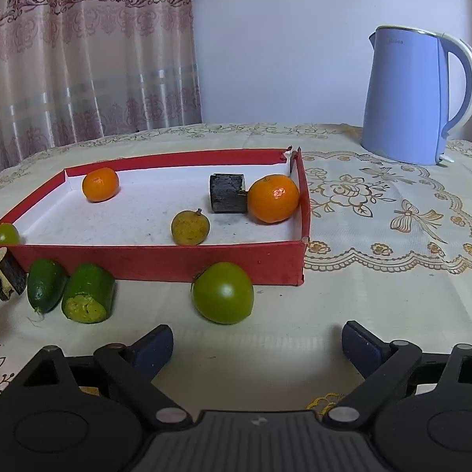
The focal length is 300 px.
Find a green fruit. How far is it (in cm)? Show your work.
Position in the image: (223, 293)
Opposite edges: (191, 293), (254, 293)
Span in the image = 254 - 191 = 63 px
Physical span ~ 3.6 cm
Depth = focal length * physical span / span in the image = 300 * 3.6 / 63 = 17.1 cm
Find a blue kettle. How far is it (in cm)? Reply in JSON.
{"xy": [413, 99], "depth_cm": 36.5}
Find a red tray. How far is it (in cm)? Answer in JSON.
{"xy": [142, 258], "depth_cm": 18.3}
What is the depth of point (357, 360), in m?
0.120
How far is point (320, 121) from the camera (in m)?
1.061
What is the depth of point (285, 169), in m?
0.334
